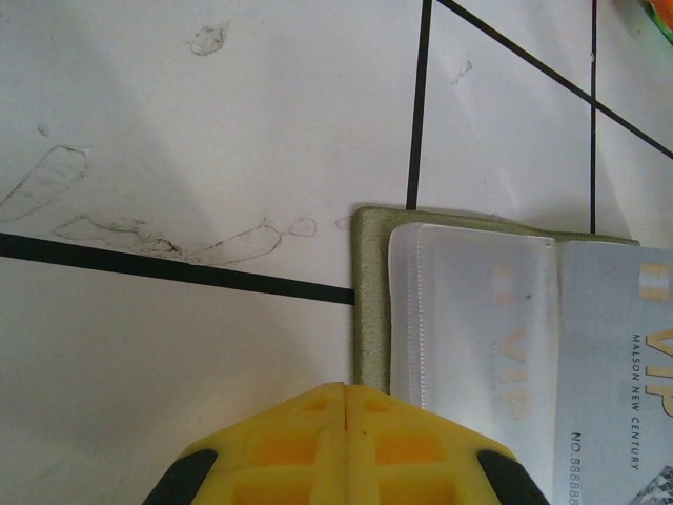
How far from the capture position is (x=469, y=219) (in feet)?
0.423

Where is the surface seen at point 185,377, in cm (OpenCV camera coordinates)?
(-3.0, 2.5, 8.4)

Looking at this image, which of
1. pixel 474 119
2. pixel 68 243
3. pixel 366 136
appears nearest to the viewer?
pixel 68 243

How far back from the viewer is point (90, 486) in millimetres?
74

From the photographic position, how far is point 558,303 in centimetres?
13.3

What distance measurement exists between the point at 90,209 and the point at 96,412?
37 millimetres

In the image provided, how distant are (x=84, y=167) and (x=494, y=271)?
0.341 feet

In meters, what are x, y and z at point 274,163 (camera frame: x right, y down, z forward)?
(-0.014, -0.021, 0.098)

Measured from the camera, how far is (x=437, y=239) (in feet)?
0.364

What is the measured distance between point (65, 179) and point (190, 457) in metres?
0.054

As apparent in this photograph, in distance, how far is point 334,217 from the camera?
10.5 centimetres

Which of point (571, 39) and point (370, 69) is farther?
point (571, 39)

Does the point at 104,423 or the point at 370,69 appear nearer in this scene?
the point at 104,423

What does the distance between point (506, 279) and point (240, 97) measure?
0.088 metres

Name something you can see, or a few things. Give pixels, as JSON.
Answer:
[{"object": "VIP card", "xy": [620, 358]}]

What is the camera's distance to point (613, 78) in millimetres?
192

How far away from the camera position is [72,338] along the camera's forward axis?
0.242 ft

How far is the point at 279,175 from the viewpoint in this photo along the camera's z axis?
0.322 ft
